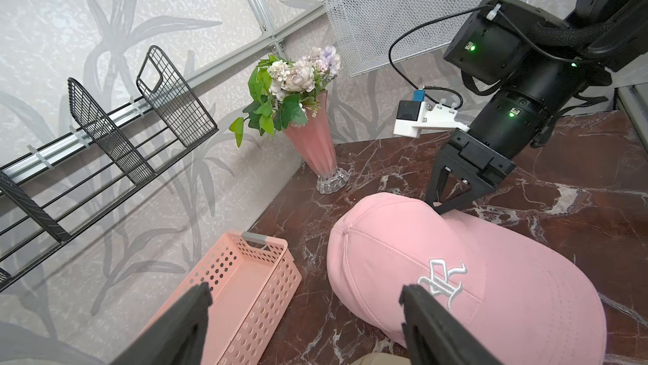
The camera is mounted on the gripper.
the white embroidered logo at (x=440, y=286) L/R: right
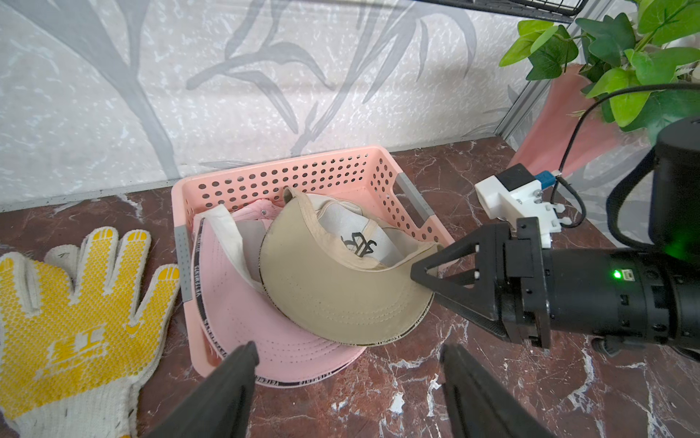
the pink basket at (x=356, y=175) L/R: right
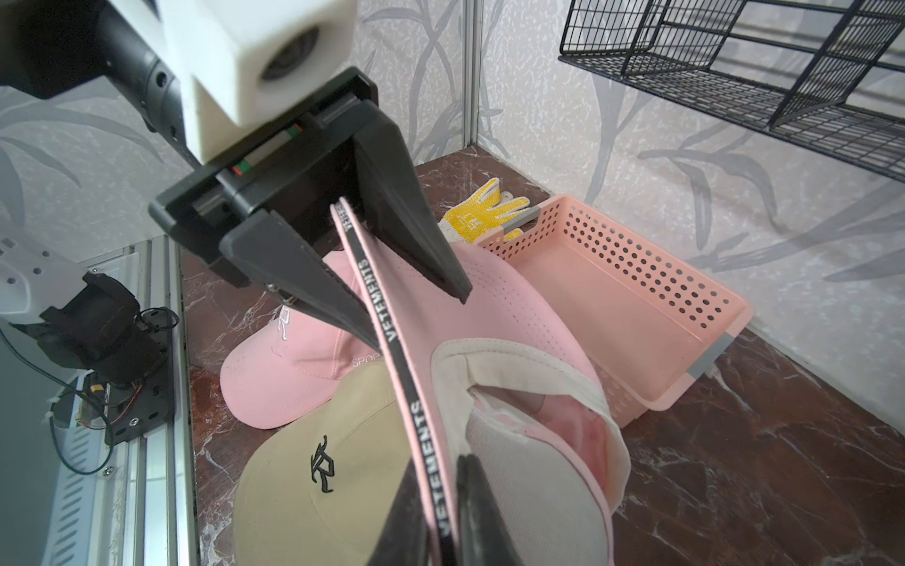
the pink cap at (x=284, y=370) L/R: left
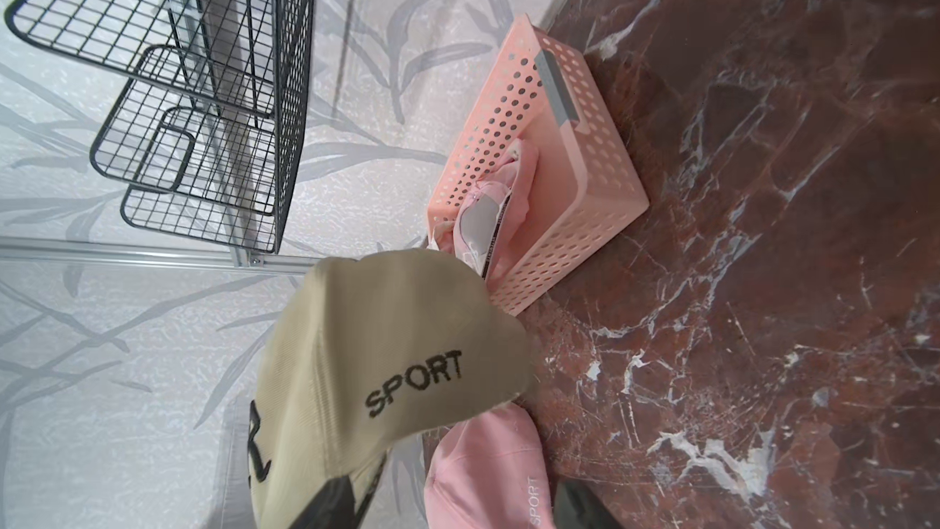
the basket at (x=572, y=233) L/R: right
